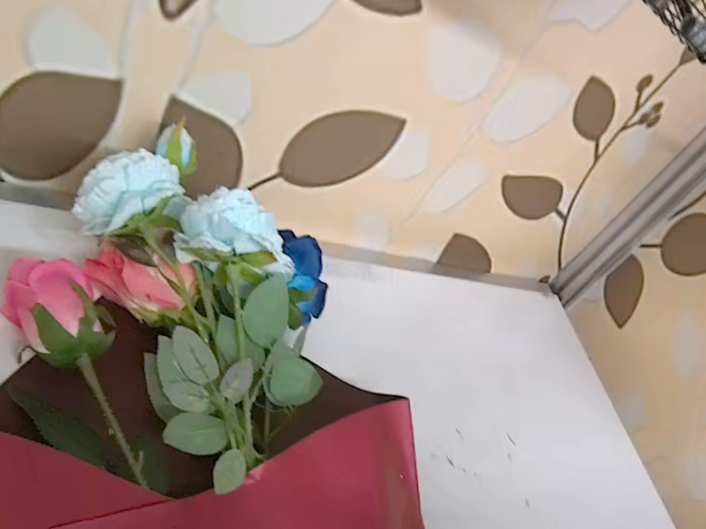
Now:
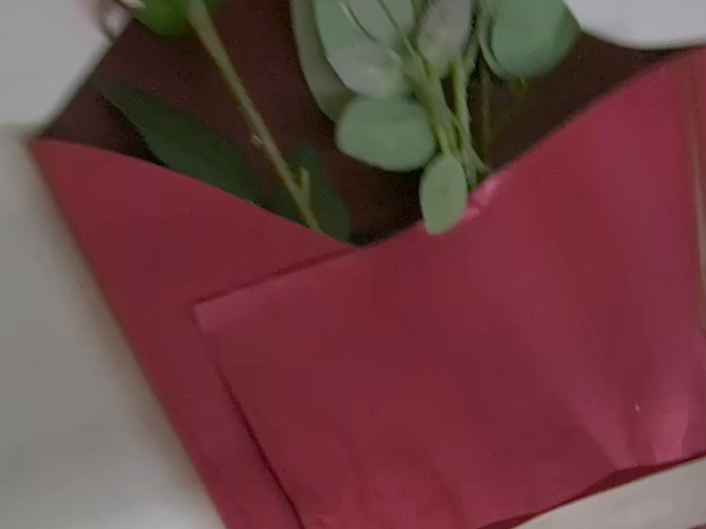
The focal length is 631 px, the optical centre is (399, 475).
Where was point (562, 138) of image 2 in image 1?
[304, 444]
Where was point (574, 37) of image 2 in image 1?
[321, 386]
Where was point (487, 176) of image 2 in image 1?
[261, 462]
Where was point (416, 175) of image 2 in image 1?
[213, 458]
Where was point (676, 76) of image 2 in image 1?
[373, 416]
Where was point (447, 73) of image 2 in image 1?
[239, 402]
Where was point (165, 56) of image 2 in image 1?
[57, 378]
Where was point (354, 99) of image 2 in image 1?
[178, 412]
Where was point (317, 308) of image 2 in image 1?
out of view
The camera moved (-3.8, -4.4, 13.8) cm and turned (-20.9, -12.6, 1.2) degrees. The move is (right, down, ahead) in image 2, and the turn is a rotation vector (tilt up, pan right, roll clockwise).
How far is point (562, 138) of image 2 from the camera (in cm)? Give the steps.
Match in image 1: (304, 444)
Lens distortion: small, but non-square pixels can throw off triangulation
Estimated depth ≈ 24.2 cm
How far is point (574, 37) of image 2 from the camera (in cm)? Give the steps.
Match in image 1: (321, 386)
Lens distortion: small, but non-square pixels can throw off triangulation
Estimated depth ≈ 27.4 cm
